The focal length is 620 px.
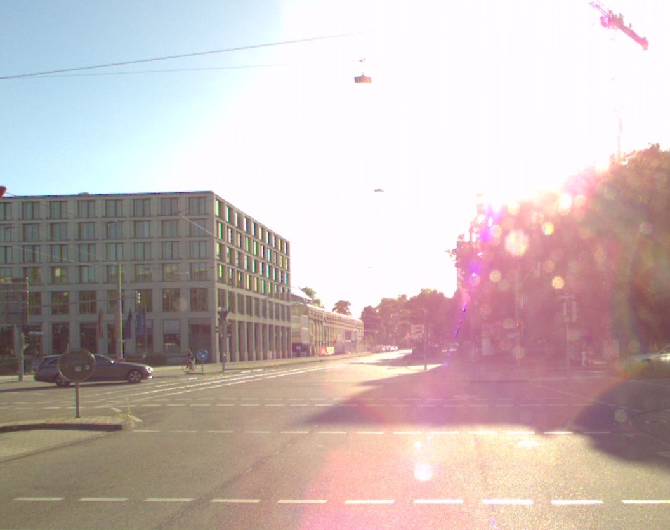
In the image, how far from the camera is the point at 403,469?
25.4ft

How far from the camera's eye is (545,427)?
11.1m

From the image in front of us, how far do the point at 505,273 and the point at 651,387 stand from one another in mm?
28068

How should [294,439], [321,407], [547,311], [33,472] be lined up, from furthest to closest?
[547,311]
[321,407]
[294,439]
[33,472]

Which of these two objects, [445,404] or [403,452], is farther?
[445,404]

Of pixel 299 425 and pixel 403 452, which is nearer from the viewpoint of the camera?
pixel 403 452

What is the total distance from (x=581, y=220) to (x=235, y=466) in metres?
38.1

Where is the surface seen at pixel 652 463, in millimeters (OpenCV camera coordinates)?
(4252, 2585, 7386)

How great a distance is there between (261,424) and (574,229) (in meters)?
34.5

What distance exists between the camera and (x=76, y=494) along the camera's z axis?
708 centimetres

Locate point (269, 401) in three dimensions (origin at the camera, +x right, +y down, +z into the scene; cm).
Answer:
(-176, 393, 1817)

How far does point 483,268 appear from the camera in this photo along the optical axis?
47697 millimetres

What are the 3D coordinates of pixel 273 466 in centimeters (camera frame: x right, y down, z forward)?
(-77, 263, 814)

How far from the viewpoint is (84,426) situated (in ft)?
40.6

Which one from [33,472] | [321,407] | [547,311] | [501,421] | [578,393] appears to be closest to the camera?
[33,472]

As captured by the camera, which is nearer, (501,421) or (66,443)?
(66,443)

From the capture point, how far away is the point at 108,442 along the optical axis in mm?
10767

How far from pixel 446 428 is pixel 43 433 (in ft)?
23.7

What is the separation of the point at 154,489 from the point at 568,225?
40.2 m

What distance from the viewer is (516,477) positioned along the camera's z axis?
6.80 meters

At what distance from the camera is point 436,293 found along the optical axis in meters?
75.6

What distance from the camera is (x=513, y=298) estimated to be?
4592 cm

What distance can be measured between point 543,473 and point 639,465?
4.78ft
